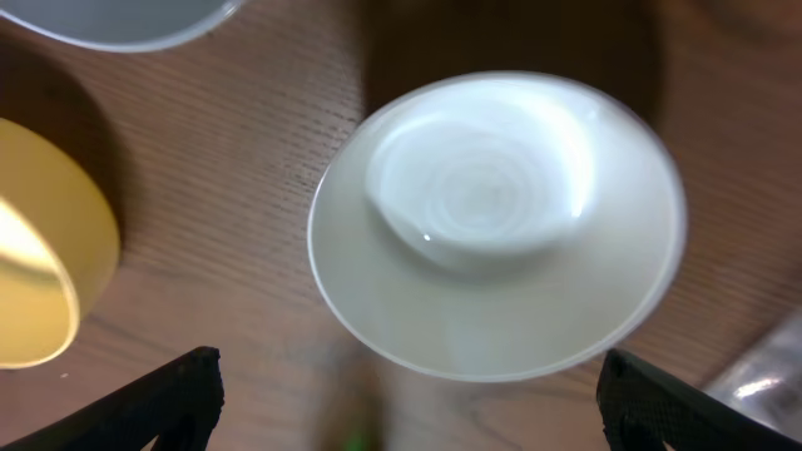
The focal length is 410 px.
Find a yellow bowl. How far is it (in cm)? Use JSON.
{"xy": [59, 236], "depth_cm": 15.2}
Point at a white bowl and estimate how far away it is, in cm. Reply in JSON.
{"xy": [496, 217], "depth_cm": 17.6}
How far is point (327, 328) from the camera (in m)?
0.22
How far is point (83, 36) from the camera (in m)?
0.11
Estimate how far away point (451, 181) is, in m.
0.17
